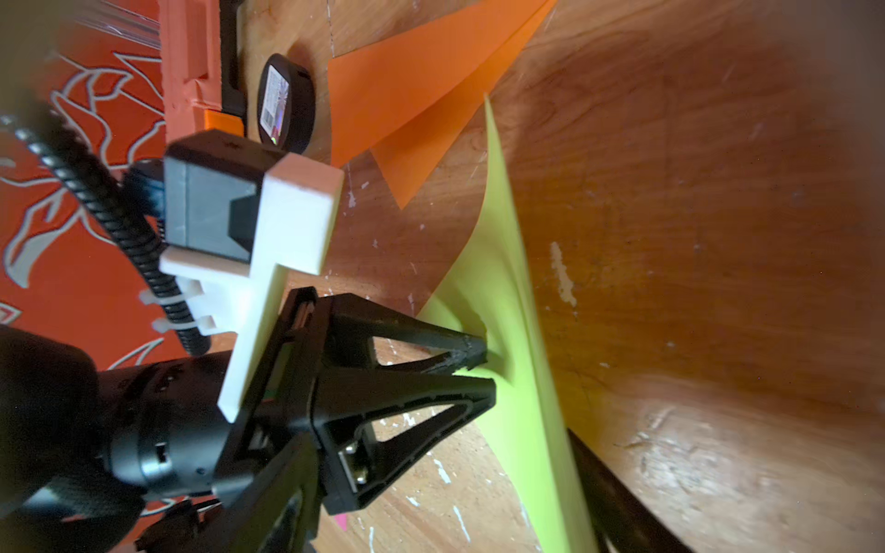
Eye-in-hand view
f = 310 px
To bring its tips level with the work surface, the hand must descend 7.6 cm.
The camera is 14.3 cm above the work surface.
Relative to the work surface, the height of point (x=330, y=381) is 8.5 cm.
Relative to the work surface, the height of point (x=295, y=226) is 10.0 cm.
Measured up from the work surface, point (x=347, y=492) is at 8.0 cm.
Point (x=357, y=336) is 5.7 cm above the work surface.
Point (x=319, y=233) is 9.5 cm above the work surface.
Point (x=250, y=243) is 10.9 cm above the work surface.
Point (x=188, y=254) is 12.3 cm above the work surface.
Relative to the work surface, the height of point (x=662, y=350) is 0.0 cm.
